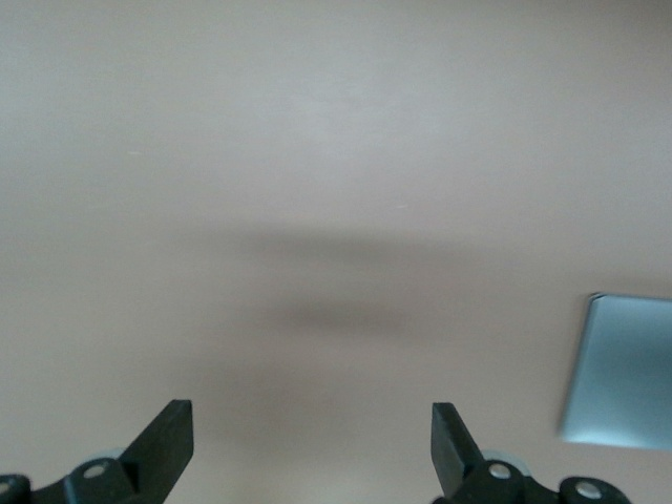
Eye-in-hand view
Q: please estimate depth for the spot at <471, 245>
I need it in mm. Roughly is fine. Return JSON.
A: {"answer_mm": 499}
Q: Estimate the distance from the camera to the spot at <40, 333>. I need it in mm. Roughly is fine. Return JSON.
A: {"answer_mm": 534}
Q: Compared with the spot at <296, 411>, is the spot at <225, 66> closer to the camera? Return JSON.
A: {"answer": true}
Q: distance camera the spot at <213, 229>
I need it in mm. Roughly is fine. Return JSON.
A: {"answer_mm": 500}
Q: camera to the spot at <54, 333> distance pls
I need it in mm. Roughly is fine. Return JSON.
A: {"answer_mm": 534}
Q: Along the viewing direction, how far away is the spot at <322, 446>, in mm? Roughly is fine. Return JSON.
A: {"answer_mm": 563}
